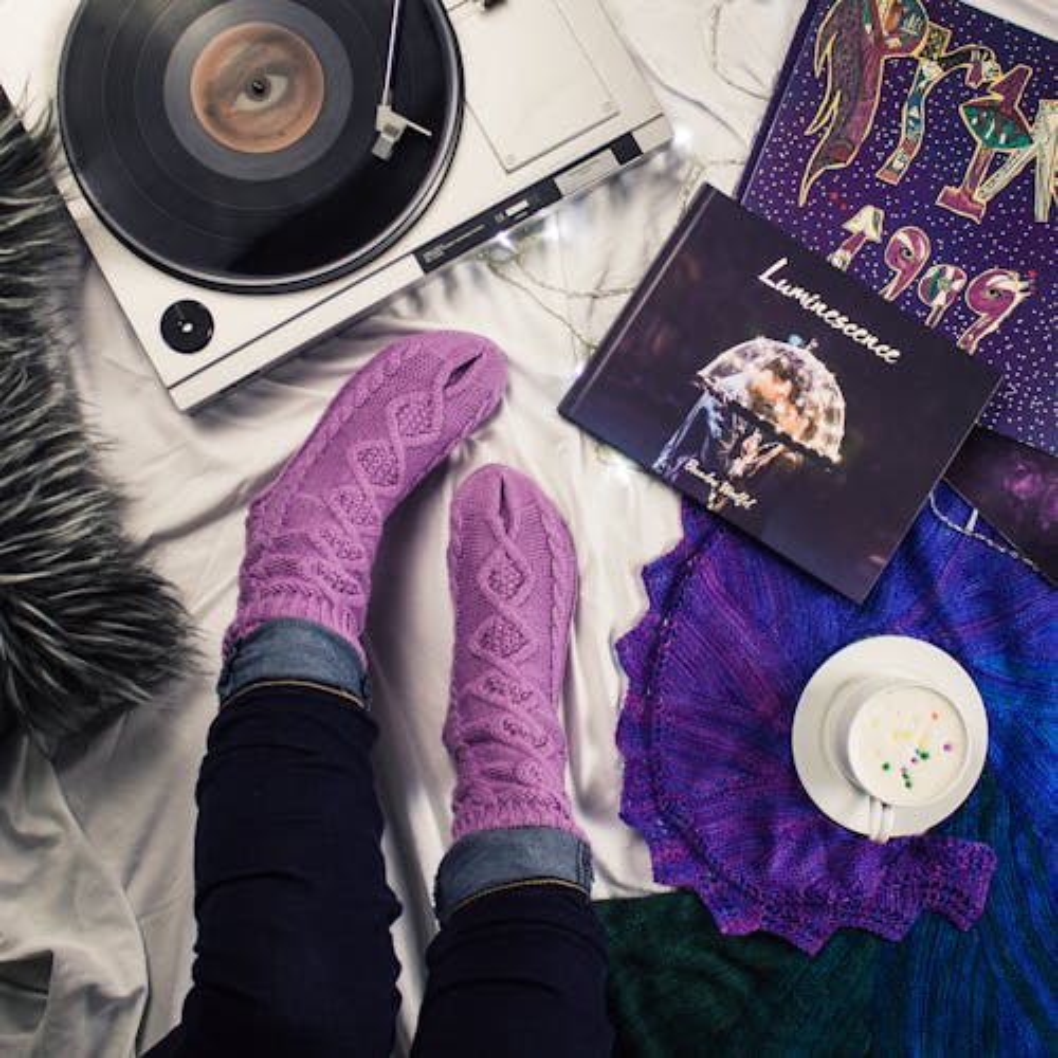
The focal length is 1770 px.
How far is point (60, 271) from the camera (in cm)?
130.3
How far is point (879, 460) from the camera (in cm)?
131.8
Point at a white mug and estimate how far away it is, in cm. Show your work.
Location: (898, 743)
Opposite edges: (866, 676), (925, 805)
Span in the image = √((925 − 866)² + (805 − 676)²) = 142 px
Real span ≈ 9.7 cm
Depth = focal length × real span / span in the image = 1770 × 9.7 / 142 = 120.9 cm
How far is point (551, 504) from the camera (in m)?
1.36
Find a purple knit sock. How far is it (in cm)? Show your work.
Location: (508, 657)
Opposite edges: (508, 470), (508, 826)
Span in the image = 826 − 470 = 356 px
Real span ≈ 26.8 cm
Depth = focal length × real span / span in the image = 1770 × 26.8 / 356 = 133.2 cm
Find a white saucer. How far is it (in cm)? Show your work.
Location: (898, 665)
Opposite edges: (824, 813), (940, 650)
Span in the image = √((940 − 824)² + (813 − 650)²) = 200 px
Real span ≈ 14.4 cm
Depth = focal length × real span / span in the image = 1770 × 14.4 / 200 = 127.4 cm
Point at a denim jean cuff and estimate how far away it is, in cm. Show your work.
Location: (508, 864)
Opposite edges: (436, 879), (589, 849)
Span in the image = √((589 − 436)² + (879 − 849)²) = 156 px
Real span ≈ 11.1 cm
Depth = focal length × real span / span in the image = 1770 × 11.1 / 156 = 125.9 cm
